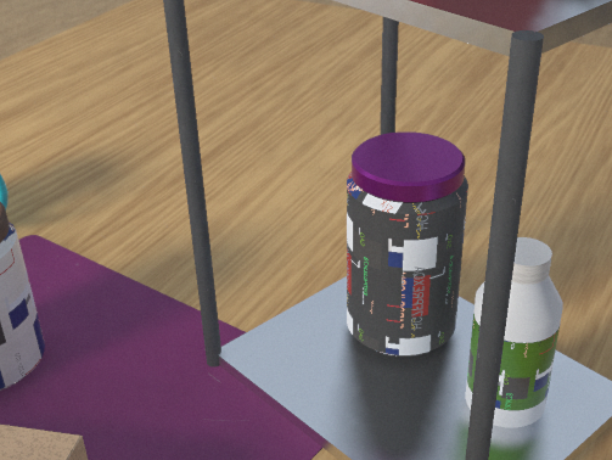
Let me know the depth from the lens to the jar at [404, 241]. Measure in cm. 54.1 cm
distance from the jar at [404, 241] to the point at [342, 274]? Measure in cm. 16.9 cm
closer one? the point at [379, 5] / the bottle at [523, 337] The point at [379, 5]
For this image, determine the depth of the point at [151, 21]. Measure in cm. 124.9 cm
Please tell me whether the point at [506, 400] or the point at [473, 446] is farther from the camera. The point at [506, 400]
